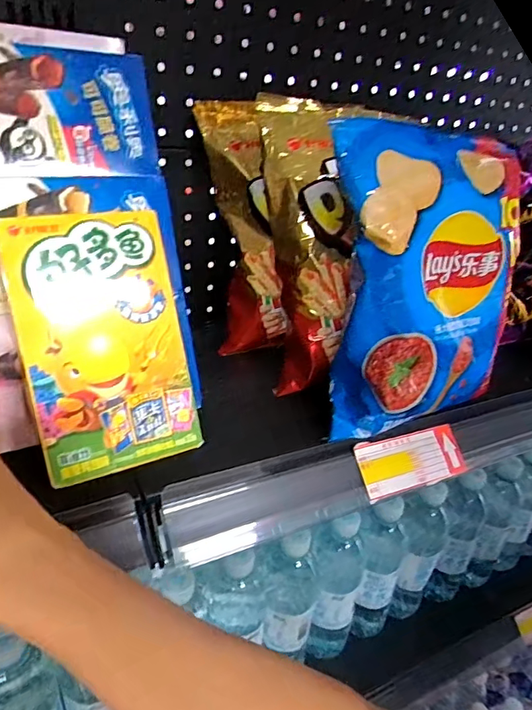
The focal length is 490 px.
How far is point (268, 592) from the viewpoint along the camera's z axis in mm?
519

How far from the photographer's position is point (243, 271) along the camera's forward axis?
1.472 ft

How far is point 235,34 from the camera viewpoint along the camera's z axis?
1.359 ft

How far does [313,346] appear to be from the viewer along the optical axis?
39.3cm

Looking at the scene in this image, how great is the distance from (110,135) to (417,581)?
60.0 cm

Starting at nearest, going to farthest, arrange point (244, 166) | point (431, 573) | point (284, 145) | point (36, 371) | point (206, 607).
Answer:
point (36, 371), point (284, 145), point (244, 166), point (206, 607), point (431, 573)

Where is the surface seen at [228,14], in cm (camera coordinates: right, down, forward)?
(-3.1, -28.1, 40.6)

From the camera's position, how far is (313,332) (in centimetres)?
39.2

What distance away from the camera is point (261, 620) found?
525 millimetres

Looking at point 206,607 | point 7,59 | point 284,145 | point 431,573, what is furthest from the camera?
point 431,573

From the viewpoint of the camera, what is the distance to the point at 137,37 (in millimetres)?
394

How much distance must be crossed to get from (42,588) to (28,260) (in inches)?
6.68

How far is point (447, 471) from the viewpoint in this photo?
372 mm

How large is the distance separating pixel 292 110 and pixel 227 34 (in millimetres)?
104

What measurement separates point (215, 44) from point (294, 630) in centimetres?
58.6

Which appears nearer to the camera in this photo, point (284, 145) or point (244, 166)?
point (284, 145)

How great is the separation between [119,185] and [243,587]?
397mm

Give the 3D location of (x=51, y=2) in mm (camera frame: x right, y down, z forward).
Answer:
(-158, -259, 362)

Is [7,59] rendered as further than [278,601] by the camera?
No

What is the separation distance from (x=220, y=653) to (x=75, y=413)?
0.15 meters

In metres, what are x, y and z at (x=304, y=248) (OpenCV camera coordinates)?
(0.030, -0.083, 0.382)

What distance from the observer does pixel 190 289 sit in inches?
20.21

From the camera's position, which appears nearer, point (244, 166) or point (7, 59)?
point (7, 59)
